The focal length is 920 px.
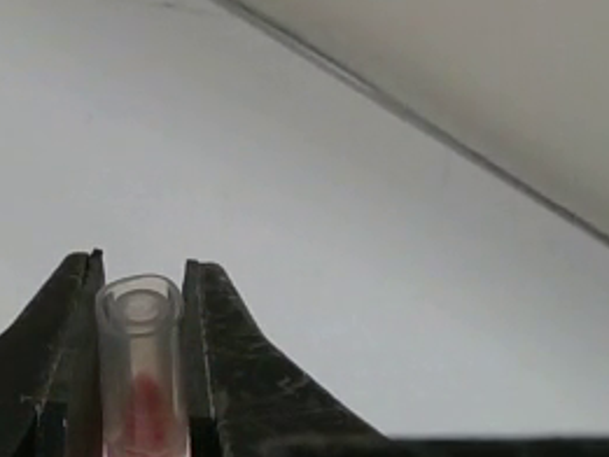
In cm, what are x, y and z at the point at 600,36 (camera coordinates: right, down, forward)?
(19.4, -12.8, 62.5)

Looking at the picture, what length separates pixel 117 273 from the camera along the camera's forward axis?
0.495 meters

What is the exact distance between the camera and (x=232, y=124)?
597mm

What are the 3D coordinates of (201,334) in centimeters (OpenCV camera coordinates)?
(-1.2, 1.2, 10.7)

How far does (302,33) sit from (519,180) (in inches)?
7.83

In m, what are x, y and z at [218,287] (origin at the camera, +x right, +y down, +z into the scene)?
(-0.012, 0.008, 0.127)

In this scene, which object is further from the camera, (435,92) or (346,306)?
(435,92)

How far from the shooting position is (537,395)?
59.9 centimetres

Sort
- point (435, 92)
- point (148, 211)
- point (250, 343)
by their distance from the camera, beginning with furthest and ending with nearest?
point (435, 92) > point (148, 211) > point (250, 343)

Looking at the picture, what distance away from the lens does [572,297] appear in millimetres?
664

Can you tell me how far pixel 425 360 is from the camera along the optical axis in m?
0.569

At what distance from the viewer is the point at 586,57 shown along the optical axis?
638 millimetres

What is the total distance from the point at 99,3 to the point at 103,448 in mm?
528

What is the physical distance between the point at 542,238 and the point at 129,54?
0.322m

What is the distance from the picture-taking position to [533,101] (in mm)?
675

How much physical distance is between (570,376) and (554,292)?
0.063 metres

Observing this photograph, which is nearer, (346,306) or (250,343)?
(250,343)

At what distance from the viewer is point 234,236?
548 mm

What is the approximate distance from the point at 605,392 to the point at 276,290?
9.35 inches

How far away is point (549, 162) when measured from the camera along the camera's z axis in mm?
707

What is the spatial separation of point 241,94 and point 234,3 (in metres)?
0.098

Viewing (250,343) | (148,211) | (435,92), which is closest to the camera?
(250,343)

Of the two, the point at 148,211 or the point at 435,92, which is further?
the point at 435,92
